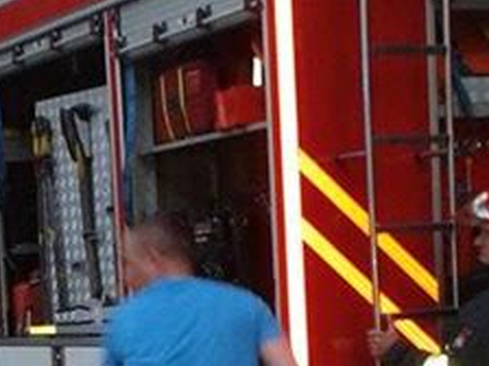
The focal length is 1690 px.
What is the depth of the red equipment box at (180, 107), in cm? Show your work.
Edge pixels: (186, 61), (185, 141)
True size ≈ 29.9 cm
Size in pixels = √((186 − 185)² + (141 − 61)²) = 80 px
Depth = focal length × true size ÷ size in pixels = 1690 × 29.9 ÷ 80 = 631.6 cm
